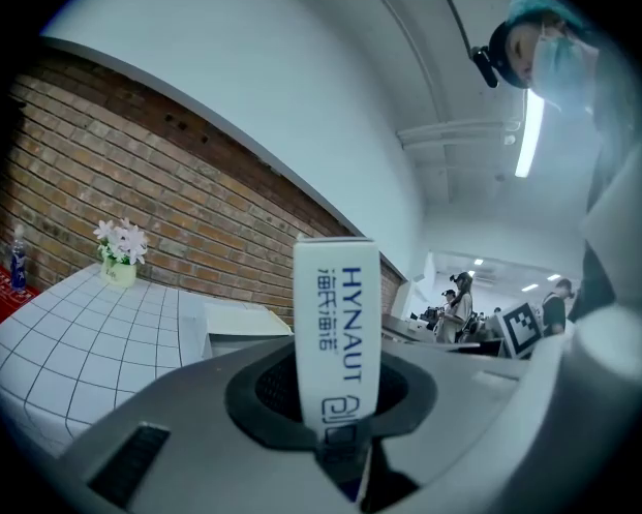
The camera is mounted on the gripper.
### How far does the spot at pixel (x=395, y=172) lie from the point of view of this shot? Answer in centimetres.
Approx. 150.1 cm

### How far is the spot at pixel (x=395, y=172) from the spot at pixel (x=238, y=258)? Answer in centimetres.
Approx. 173.1 cm

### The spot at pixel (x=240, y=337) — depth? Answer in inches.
Approx. 13.8 in

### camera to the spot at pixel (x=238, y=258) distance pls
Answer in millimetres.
Approx. 701 mm

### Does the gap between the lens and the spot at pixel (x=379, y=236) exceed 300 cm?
No

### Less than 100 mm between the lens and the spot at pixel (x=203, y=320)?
No

